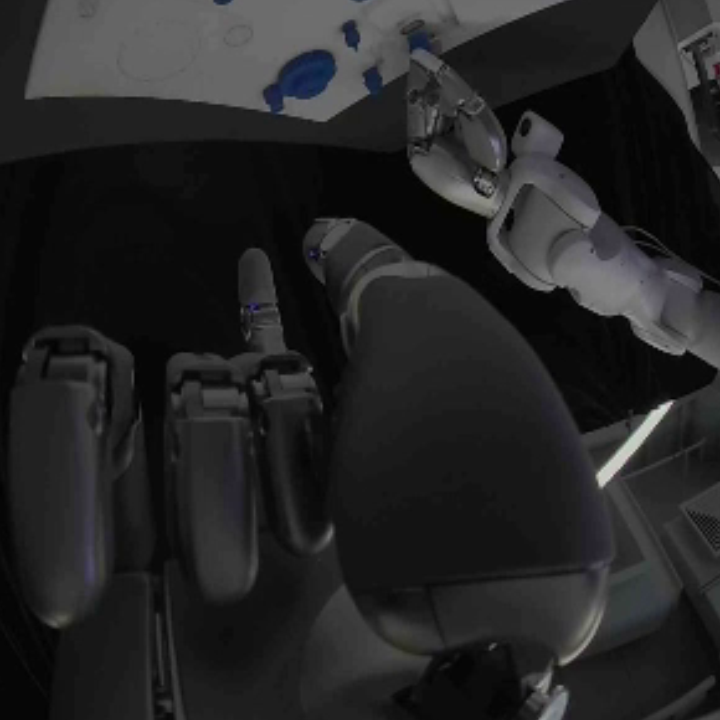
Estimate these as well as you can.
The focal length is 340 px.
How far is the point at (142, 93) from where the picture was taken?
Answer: 22 cm
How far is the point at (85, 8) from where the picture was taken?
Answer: 11 cm
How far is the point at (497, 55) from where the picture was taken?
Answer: 43 cm
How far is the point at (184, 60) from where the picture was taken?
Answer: 21 cm
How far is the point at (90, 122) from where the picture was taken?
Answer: 22 cm
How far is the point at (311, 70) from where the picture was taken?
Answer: 30 cm
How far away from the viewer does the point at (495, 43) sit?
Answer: 38 cm
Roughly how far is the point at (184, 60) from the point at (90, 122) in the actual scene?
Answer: 12 cm
